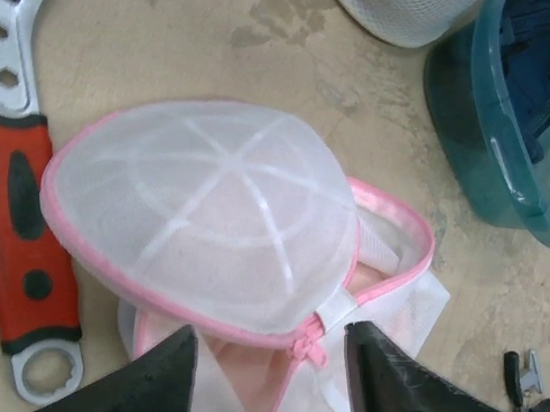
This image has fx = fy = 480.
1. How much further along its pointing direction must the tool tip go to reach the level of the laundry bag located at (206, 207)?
7.2 centimeters
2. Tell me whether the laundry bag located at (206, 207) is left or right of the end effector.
left
